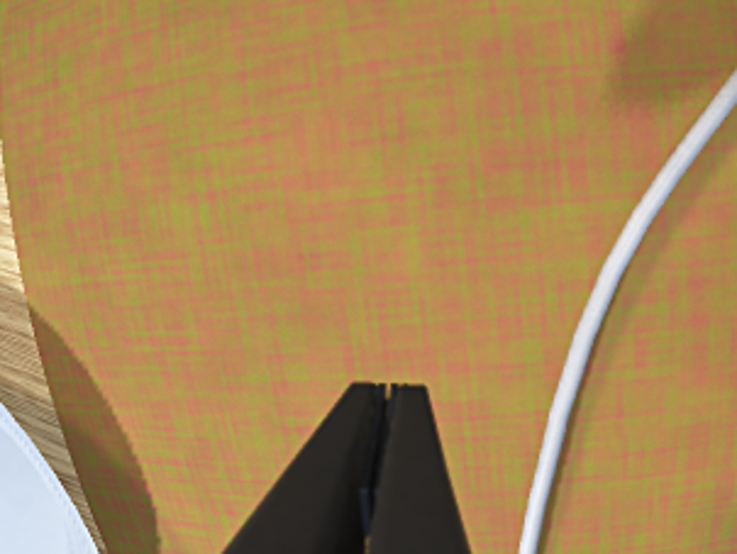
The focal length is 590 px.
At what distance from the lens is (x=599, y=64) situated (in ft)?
0.41

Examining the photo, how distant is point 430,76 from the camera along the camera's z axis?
5.34 inches

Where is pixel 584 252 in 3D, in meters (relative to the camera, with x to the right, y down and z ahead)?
(0.052, -0.006, 0.137)

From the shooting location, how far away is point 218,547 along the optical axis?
186 mm

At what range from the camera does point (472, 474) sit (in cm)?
15.8

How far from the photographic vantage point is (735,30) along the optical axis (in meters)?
0.12

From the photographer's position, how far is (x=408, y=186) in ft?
0.47

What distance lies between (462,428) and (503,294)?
3.9 cm

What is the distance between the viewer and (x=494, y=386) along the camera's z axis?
0.15 m

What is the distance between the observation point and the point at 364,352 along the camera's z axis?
15.6 centimetres

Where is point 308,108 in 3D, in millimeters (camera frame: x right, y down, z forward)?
(-16, -42, 144)

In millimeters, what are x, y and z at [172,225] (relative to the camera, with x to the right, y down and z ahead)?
(-56, -14, 160)

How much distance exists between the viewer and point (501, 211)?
0.458ft

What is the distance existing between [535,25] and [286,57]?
0.06 m
